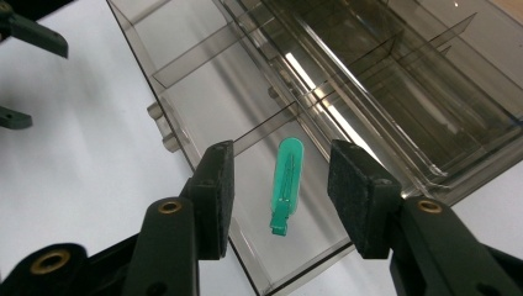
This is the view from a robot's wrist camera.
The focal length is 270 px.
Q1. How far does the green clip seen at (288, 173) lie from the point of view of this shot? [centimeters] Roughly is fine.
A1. 14

